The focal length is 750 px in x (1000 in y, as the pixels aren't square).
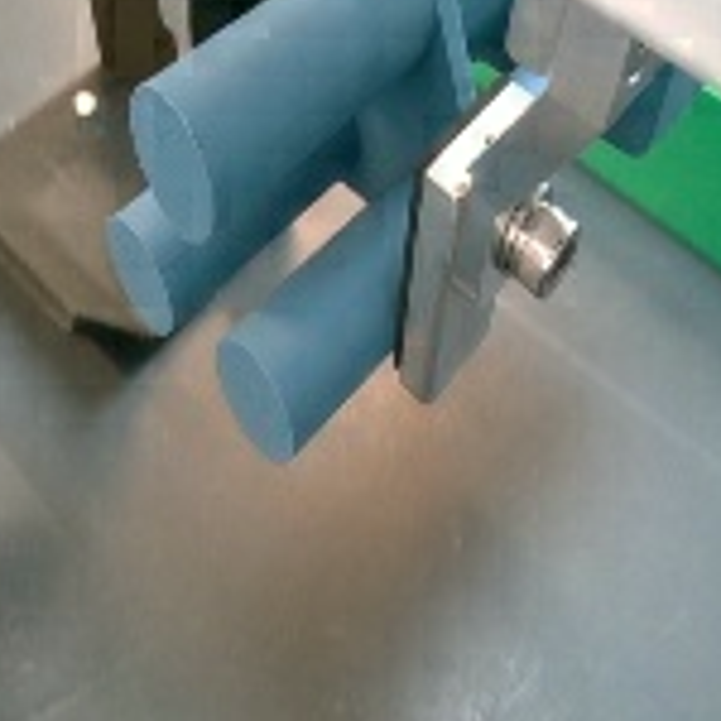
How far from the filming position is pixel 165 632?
21.9cm

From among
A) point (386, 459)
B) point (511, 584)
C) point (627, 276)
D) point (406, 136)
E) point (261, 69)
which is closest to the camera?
point (261, 69)

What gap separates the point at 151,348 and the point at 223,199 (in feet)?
0.569

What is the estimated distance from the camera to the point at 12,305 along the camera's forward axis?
11.05 inches

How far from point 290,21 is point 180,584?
15.0 centimetres

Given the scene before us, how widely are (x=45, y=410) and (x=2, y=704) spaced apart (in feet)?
0.263

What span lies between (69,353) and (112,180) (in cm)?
6.6

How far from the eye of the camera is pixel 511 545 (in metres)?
0.240

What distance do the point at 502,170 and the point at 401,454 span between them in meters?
0.153

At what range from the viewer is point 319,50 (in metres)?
0.117

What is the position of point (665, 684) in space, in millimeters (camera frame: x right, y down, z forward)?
(87, 70, 220)

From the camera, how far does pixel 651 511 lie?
9.79 inches

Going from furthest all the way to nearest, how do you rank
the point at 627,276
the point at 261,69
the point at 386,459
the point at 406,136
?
the point at 627,276 → the point at 386,459 → the point at 406,136 → the point at 261,69

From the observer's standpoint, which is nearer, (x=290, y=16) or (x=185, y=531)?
(x=290, y=16)

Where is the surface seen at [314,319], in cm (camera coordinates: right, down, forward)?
(-0.8, -0.5, 12.7)

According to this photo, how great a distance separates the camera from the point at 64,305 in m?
0.232

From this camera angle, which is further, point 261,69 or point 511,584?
point 511,584

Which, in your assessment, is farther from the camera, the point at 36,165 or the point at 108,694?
the point at 36,165

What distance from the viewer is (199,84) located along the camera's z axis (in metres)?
0.109

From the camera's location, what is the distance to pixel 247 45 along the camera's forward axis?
113 mm

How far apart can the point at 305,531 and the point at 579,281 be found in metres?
0.134

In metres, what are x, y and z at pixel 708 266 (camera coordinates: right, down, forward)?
(0.135, -0.027, 0.305)

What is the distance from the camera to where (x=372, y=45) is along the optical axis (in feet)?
0.405
